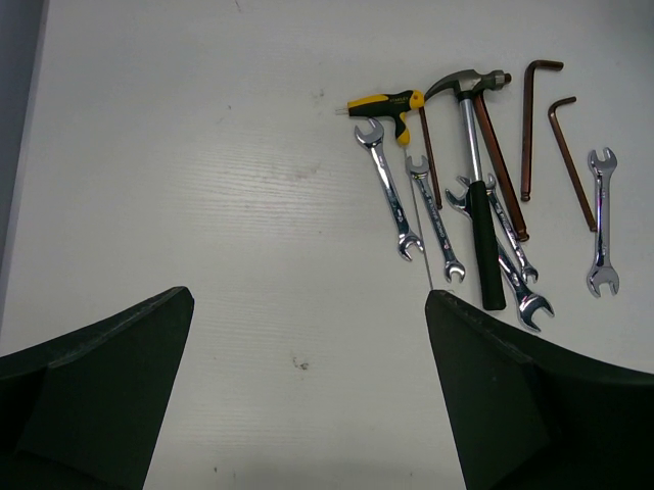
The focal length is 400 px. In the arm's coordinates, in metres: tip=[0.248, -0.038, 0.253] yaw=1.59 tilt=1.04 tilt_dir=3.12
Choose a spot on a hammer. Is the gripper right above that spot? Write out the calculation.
Hammer: pixel (466, 82)
Going straight down, the gripper lands at: (298, 308)
Offset right in the picture ≈ 0.164 m
Offset up in the picture ≈ 0.226 m
Picture right, in the arm's axes = (cos(yaw), sin(yaw)) = (cos(1.59), sin(1.59)) = (-0.019, 1.000)
Picture up, in the arm's axes = (-sin(yaw), cos(yaw)) = (-1.000, -0.019)
Move = offset right × picture right + offset up × picture up = 0.164 × (-0.019, 1.000) + 0.226 × (-1.000, -0.019) = (-0.229, 0.160) m
Goal = tip + move = (0.248, -0.038) + (-0.229, 0.160) = (0.019, 0.122) m
Distance to move = √((-0.229)² + 0.160²) = 0.279 m
Lined up (within 0.02 m)? 0.279 ≥ 0.02, so no
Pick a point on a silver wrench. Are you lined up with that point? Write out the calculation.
Silver wrench: pixel (603, 273)
Going straight down, the gripper lands at: (298, 308)
Offset right in the picture ≈ 0.309 m
Offset up in the picture ≈ 0.037 m
Picture right, in the arm's axes = (cos(yaw), sin(yaw)) = (cos(1.59), sin(1.59)) = (-0.019, 1.000)
Picture up, in the arm's axes = (-sin(yaw), cos(yaw)) = (-1.000, -0.019)
Move = offset right × picture right + offset up × picture up = 0.309 × (-0.019, 1.000) + 0.037 × (-1.000, -0.019) = (-0.043, 0.308) m
Goal = tip + move = (0.248, -0.038) + (-0.043, 0.308) = (0.205, 0.270) m
Distance to move = √((-0.043)² + 0.308²) = 0.311 m
Lined up (within 0.02 m)? 0.311 ≥ 0.02, so no
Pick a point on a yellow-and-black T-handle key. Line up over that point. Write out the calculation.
Yellow-and-black T-handle key: pixel (393, 106)
Going straight down, the gripper lands at: (298, 308)
Offset right in the picture ≈ 0.092 m
Offset up in the picture ≈ 0.200 m
Picture right, in the arm's axes = (cos(yaw), sin(yaw)) = (cos(1.59), sin(1.59)) = (-0.019, 1.000)
Picture up, in the arm's axes = (-sin(yaw), cos(yaw)) = (-1.000, -0.019)
Move = offset right × picture right + offset up × picture up = 0.092 × (-0.019, 1.000) + 0.200 × (-1.000, -0.019) = (-0.202, 0.088) m
Goal = tip + move = (0.248, -0.038) + (-0.202, 0.088) = (0.046, 0.050) m
Distance to move = √((-0.202)² + 0.088²) = 0.220 m
Lined up to begin with (within 0.02 m)? 0.220 ≥ 0.02, so no
